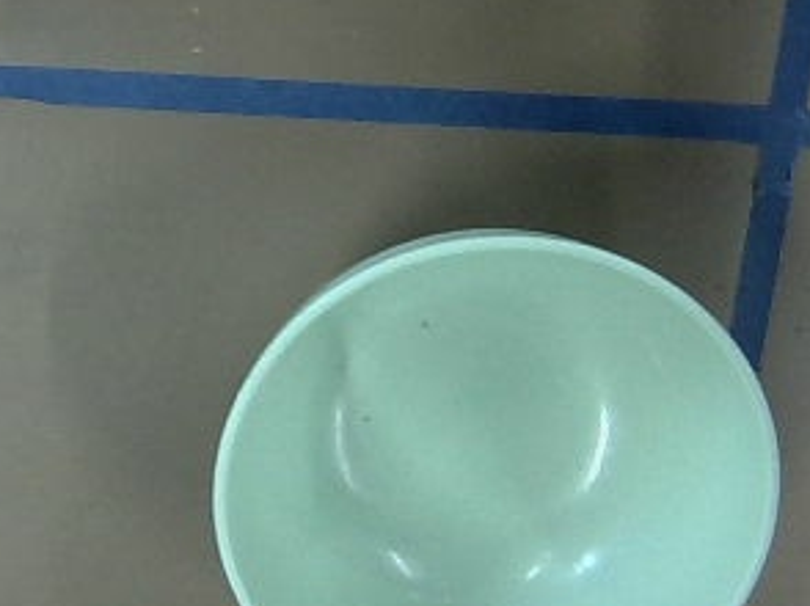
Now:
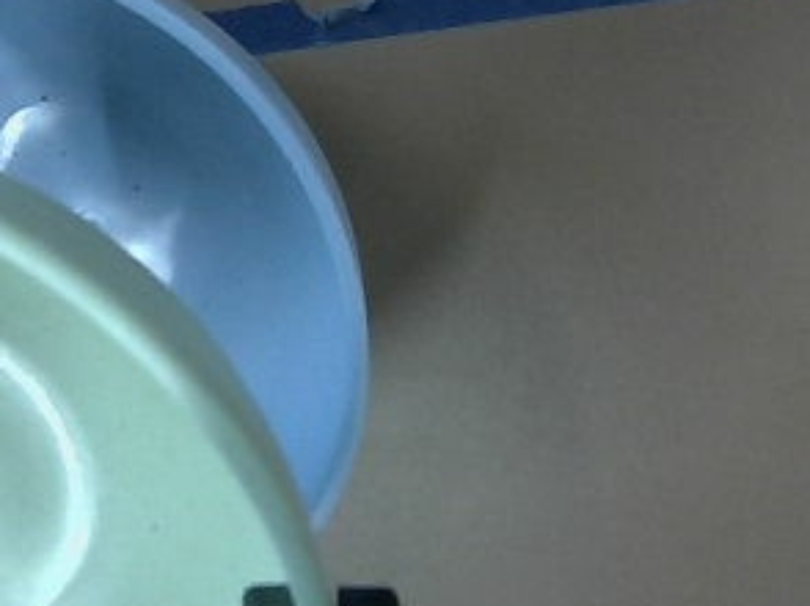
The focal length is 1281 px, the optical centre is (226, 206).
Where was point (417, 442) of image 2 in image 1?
out of view
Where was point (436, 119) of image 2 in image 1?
out of view
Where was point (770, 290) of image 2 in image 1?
out of view
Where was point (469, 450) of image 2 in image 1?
out of view
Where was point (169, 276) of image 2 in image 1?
out of view
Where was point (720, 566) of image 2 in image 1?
out of view
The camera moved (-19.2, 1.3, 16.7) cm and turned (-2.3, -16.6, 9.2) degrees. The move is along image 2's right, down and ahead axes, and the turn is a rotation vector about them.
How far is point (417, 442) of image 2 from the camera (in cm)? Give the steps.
Same point in image 1: out of view, so can't triangulate
Depth by eye ≈ 27.1 cm
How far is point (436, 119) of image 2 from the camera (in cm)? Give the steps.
Same point in image 1: out of view, so can't triangulate
Depth by eye ≈ 24.7 cm
